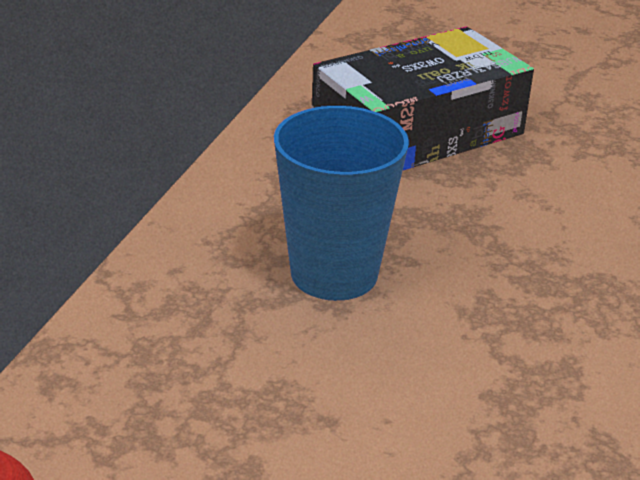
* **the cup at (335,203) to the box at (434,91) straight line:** 0.220 m
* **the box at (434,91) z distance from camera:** 0.916 m
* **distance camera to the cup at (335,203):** 0.736 m
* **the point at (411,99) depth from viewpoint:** 0.903 m
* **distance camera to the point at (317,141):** 0.798 m
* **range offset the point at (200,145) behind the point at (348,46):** 1.319 m
